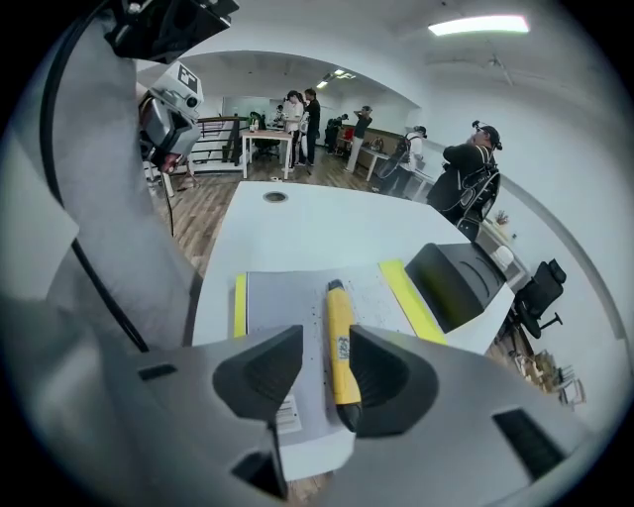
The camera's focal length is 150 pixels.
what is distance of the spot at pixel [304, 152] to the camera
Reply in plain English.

The spot at pixel [304, 152] appears at a camera distance of 241.8 centimetres.

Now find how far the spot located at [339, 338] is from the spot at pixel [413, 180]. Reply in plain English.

As the crow flies, the spot at pixel [413, 180] to the spot located at [339, 338] is 346.4 centimetres.

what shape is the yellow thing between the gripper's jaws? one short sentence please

it's long and narrow, like a stick.

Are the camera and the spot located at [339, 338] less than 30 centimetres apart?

yep

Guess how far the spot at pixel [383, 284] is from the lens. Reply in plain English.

Measured from the camera, the spot at pixel [383, 284] is 23.0 centimetres away.

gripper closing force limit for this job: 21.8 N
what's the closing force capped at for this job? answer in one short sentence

the closing force is capped at 21.8 N.

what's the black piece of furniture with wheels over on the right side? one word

chair

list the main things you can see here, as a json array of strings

["gripper jaws", "yellow and black stick-shaped object", "white table", "papers", "black box-like object", "people", "office chair", "ceiling light", "wood-look floor"]

